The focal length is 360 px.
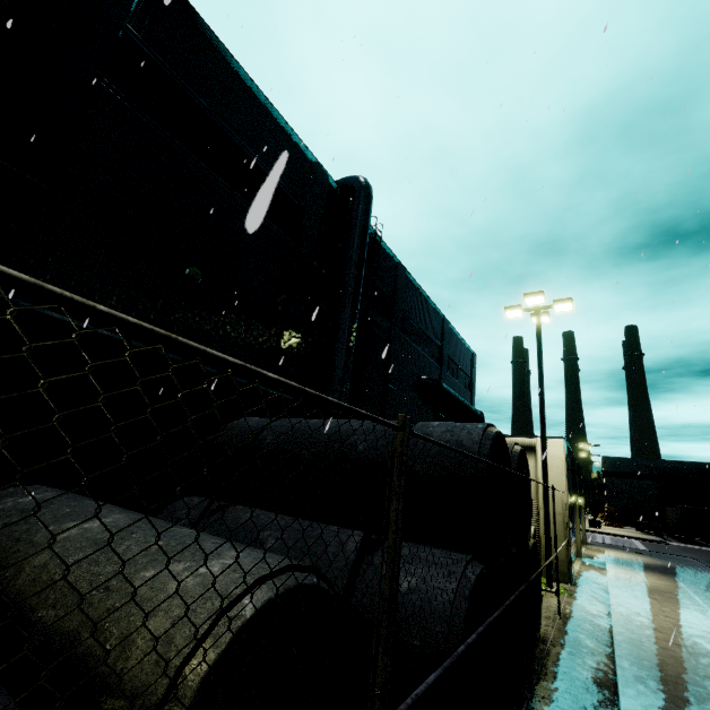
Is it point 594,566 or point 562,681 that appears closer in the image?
point 562,681

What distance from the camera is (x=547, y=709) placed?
4.90 metres

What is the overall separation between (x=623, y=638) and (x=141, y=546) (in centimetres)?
967

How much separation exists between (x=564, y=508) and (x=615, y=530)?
42322 mm

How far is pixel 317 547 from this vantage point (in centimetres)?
481

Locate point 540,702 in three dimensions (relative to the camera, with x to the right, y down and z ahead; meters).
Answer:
(2.63, 4.90, 5.05)

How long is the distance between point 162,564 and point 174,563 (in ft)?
0.35

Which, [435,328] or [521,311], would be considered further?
[435,328]

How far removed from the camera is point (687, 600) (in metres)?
11.6

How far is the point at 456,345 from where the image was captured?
30.4 metres

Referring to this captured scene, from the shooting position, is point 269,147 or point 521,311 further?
point 521,311

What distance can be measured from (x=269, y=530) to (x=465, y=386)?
28904 millimetres

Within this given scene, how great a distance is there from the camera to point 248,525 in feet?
18.5

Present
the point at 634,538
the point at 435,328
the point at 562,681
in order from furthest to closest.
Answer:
the point at 634,538
the point at 435,328
the point at 562,681

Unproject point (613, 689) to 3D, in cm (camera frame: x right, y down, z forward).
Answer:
(437, 565, 604)

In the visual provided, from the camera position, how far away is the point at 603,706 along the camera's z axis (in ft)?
17.7

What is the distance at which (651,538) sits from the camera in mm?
37790

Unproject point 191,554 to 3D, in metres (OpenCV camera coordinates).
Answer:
(-1.37, 1.68, 3.05)

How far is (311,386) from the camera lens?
14.2 metres

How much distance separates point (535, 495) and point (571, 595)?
3806 mm

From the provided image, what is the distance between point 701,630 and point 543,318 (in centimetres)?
1039

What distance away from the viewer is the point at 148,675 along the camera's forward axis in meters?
2.13

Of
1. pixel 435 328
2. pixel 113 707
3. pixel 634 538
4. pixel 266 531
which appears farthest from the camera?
pixel 634 538
